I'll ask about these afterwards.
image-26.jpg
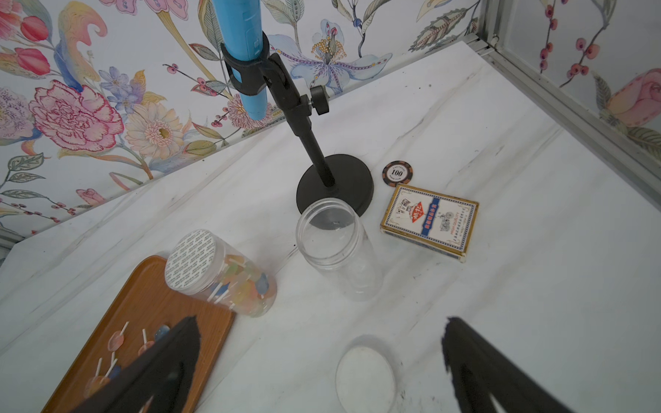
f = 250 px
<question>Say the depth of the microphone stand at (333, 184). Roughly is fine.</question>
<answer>Approx. 34 cm.</answer>
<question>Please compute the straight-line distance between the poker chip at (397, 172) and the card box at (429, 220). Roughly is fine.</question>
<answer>Approx. 9 cm.</answer>
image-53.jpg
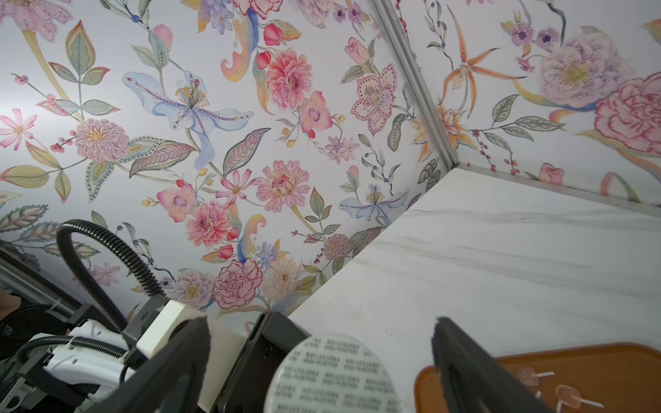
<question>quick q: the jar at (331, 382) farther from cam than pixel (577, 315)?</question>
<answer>No.</answer>
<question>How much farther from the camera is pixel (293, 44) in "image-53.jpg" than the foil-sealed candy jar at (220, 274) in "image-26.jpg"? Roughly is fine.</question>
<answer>38 cm.</answer>
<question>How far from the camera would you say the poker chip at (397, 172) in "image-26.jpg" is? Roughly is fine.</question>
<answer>Approx. 34 cm.</answer>
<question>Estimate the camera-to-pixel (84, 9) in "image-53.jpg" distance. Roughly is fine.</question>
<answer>Approx. 46 cm.</answer>
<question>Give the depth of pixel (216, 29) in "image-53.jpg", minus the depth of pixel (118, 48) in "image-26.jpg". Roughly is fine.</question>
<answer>17 cm.</answer>
